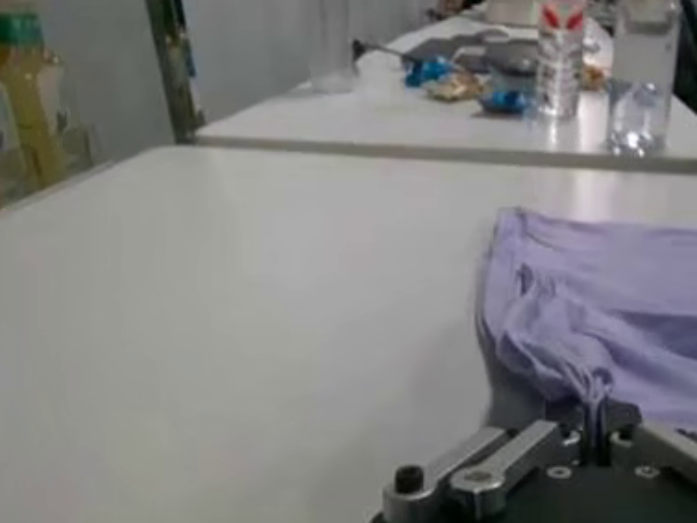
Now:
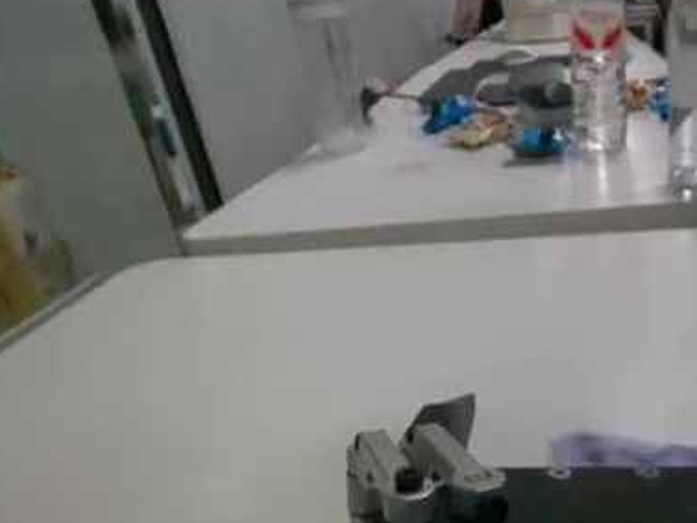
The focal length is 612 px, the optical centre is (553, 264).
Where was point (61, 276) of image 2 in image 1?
[82, 157]
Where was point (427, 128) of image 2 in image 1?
[408, 81]
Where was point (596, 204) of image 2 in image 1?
[545, 149]
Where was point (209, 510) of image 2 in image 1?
[246, 284]
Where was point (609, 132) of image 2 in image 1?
[563, 101]
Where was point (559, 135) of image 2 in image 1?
[522, 99]
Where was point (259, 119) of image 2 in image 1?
[238, 64]
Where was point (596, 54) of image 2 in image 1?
[558, 32]
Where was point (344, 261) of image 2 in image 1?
[336, 163]
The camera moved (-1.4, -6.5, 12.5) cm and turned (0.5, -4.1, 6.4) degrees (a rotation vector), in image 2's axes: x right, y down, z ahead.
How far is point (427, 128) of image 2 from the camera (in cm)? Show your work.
Same point in image 1: (408, 81)
Lens distortion: small
Without the rotation = (408, 81) rotated by (-0.5, 4.1, -6.4) degrees = (435, 104)
Shift in y = 104 - 128 = -24 px
Pixels from centre = 104 - 264 = -160 px
Depth = (focal length × move down - pixels from centre × move ahead) / shift = (612 × (-6.5) - (-160) × 12.5) / (-24) = (-3978 - (-2000)) / (-24) = -1978 / (-24) = 82.4 cm
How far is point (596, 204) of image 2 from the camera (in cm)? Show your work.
Same point in image 1: (545, 149)
Lens distortion: small
Without the rotation = (545, 149) rotated by (-0.5, 4.1, -6.4) degrees = (576, 154)
Shift in y = 154 - 204 = -50 px
Pixels from centre = 154 - 264 = -110 px
Depth = (focal length × move down - pixels from centre × move ahead) / shift = (612 × (-6.5) - (-110) × 12.5) / (-50) = (-3978 - (-1375)) / (-50) = -2603 / (-50) = 52.1 cm
